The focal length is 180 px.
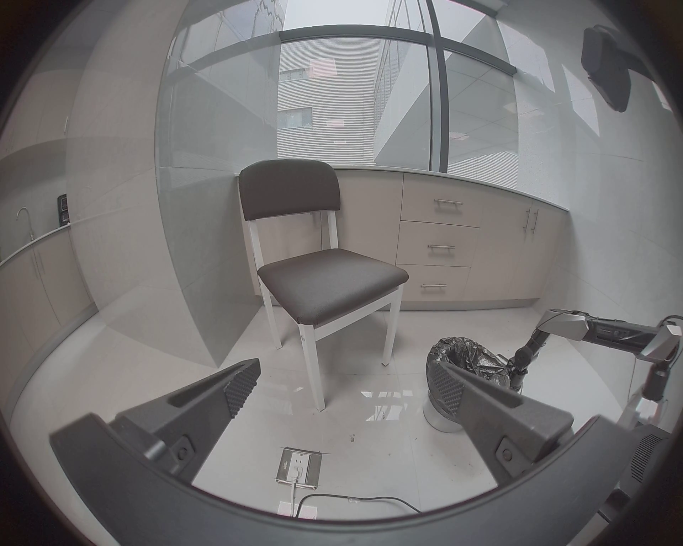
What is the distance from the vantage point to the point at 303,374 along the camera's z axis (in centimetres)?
69.5

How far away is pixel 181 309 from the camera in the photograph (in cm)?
52.3

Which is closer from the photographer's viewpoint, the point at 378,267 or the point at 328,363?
the point at 378,267

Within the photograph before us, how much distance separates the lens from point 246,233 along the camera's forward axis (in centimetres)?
88.3

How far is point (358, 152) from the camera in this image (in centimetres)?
122.5

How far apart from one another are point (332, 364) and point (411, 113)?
1699 millimetres

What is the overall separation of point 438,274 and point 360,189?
600 mm

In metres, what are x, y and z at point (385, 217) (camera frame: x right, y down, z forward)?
(0.205, -0.262, 0.824)

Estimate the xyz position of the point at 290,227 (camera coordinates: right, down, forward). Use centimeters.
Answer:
(-25.0, -22.6, 86.6)

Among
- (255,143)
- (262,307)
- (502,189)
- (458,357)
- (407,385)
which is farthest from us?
(262,307)

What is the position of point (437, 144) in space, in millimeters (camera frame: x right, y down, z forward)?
(667, -902, 1026)

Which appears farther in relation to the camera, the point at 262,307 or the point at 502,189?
the point at 262,307

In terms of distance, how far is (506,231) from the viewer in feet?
2.589

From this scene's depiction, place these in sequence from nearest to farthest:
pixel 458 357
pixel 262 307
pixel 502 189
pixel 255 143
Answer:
pixel 458 357, pixel 502 189, pixel 255 143, pixel 262 307

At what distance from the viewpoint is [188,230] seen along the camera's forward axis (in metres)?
0.510

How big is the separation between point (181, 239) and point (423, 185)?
98.5 centimetres

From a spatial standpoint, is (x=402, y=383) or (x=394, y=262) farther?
(x=394, y=262)

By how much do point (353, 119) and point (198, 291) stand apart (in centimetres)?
146.6

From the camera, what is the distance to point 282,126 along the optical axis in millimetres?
1160

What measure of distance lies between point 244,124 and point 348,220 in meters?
0.758

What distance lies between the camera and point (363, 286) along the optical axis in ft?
1.483

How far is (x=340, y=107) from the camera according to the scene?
1.077 metres

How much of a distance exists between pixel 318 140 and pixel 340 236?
2.964 feet
